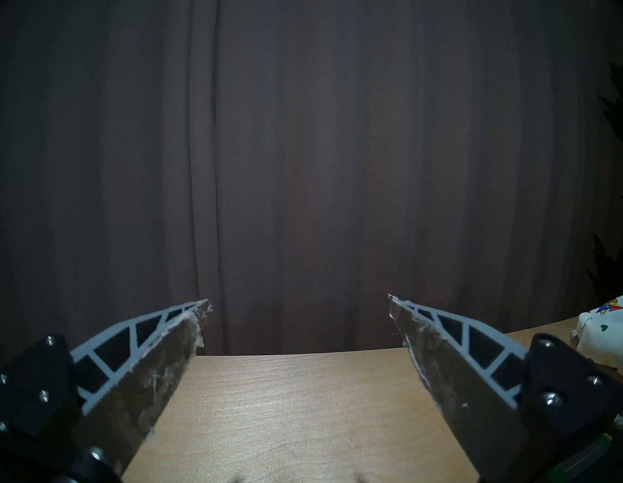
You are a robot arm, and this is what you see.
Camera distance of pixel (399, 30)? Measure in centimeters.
I'd say 69.0 centimeters.
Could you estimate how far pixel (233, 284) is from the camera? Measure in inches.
32.0 inches or so.
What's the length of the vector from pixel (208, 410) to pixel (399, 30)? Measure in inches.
Just about 38.5 inches.
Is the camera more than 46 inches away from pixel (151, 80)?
nope
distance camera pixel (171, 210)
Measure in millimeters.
About 723 millimeters from the camera.
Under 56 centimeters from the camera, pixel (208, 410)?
yep
